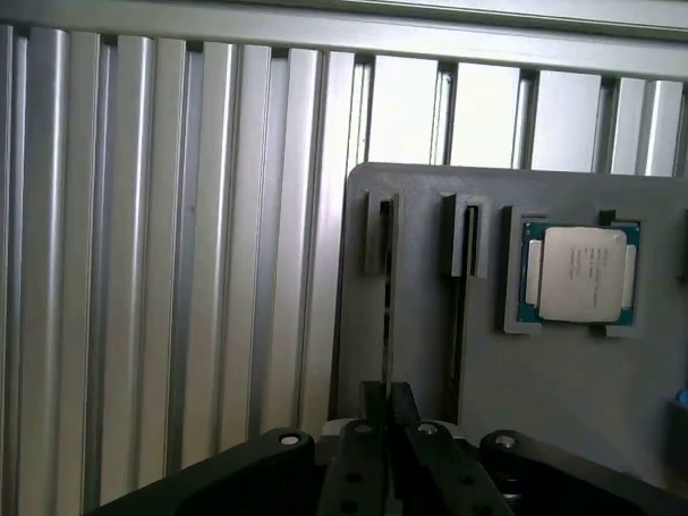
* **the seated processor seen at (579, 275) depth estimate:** 19 centimetres.
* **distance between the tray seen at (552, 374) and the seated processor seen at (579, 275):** 5 centimetres.
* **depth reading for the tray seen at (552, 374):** 21 centimetres.
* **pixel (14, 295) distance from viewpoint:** 22 centimetres.
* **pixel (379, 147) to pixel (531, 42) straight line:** 9 centimetres.
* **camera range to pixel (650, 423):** 21 centimetres.
